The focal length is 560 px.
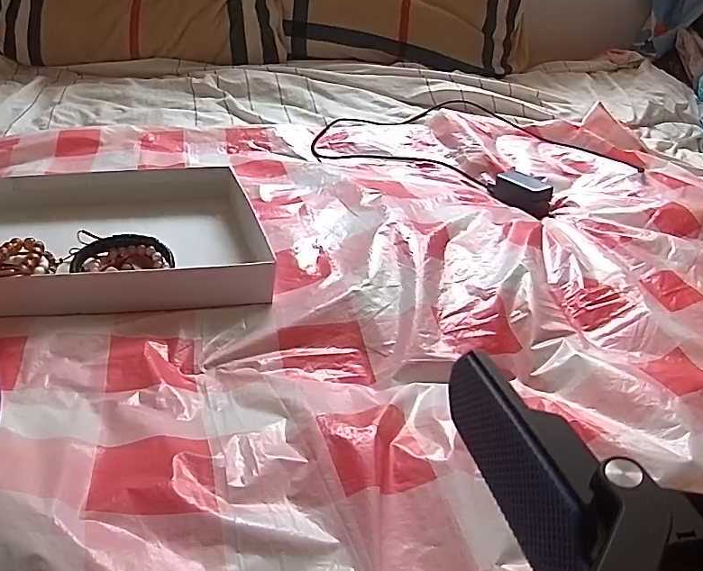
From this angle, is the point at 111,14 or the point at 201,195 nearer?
the point at 201,195

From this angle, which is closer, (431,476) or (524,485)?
(524,485)

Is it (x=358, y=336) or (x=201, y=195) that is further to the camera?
(x=201, y=195)

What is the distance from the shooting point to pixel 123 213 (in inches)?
19.08

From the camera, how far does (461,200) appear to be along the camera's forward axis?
22.75 inches

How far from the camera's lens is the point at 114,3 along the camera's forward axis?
915 mm

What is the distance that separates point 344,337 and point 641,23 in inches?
57.78

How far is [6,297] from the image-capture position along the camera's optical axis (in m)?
0.327

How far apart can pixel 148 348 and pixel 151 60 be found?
837 mm

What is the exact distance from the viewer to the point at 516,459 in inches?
3.52

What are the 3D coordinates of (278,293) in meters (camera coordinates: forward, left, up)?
(0.415, 0.054, -0.006)

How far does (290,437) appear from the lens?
0.895 feet

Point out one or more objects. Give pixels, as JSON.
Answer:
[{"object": "shallow white box", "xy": [259, 248]}, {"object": "orange beaded bracelet", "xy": [15, 257]}]

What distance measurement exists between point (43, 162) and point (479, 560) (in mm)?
616

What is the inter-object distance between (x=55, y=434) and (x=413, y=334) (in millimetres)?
234

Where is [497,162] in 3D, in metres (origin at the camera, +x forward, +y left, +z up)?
(0.710, -0.198, 0.156)

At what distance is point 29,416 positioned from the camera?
0.254 meters

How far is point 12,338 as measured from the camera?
0.316m
